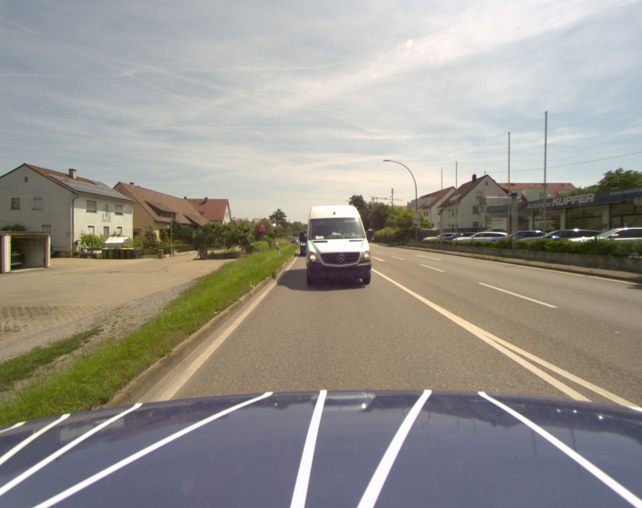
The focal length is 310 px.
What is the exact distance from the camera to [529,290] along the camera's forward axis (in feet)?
27.5

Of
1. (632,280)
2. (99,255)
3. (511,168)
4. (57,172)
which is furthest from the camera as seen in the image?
(57,172)

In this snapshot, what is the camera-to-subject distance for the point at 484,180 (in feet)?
174

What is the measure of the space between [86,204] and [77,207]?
1483mm

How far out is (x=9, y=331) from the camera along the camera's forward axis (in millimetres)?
7322

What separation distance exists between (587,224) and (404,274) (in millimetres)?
36964

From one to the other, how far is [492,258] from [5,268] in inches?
1121

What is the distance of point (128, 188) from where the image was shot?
4710 centimetres

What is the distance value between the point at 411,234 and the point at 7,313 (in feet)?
117

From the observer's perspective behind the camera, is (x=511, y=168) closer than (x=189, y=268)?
Yes

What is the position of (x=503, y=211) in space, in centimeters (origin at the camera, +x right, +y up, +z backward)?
(1971, 465, -3277)

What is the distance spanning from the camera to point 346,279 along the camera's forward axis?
874 centimetres

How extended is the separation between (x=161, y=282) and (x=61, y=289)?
12.3 ft

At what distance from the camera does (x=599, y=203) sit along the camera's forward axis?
2261 centimetres

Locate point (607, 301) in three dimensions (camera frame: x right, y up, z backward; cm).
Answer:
(655, -107, -701)

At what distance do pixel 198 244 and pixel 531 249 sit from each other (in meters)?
43.2

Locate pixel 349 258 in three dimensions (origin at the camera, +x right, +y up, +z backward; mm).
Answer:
(845, -115, -8813)

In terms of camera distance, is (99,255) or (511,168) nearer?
(511,168)

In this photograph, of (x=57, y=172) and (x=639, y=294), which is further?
(x=57, y=172)

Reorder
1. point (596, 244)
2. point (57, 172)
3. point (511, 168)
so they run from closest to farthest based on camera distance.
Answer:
point (596, 244), point (511, 168), point (57, 172)

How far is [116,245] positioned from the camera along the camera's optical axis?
32188 mm

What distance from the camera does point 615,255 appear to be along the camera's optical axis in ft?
34.9

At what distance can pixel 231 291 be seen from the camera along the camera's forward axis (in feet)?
27.0
